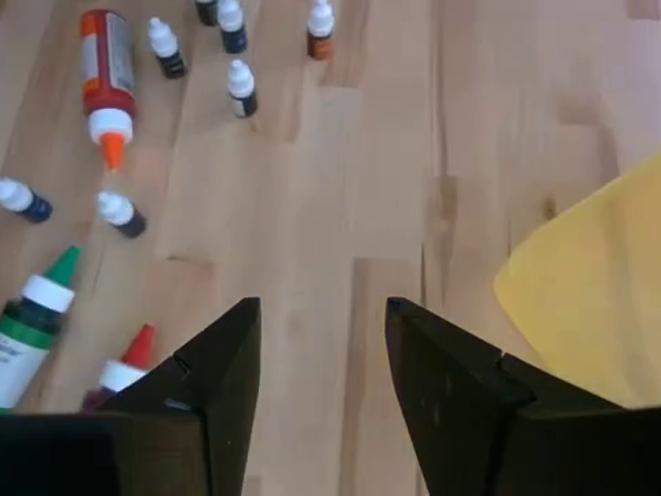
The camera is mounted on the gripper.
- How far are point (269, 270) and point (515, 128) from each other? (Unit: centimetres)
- About 20.0 cm
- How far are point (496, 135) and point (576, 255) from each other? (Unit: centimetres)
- About 9.6 cm
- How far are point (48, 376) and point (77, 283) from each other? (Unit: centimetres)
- About 6.0 cm
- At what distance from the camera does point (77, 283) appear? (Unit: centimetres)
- About 27.9 cm
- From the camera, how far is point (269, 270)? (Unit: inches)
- About 11.4 in
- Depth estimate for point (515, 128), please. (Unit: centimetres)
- About 32.8 cm
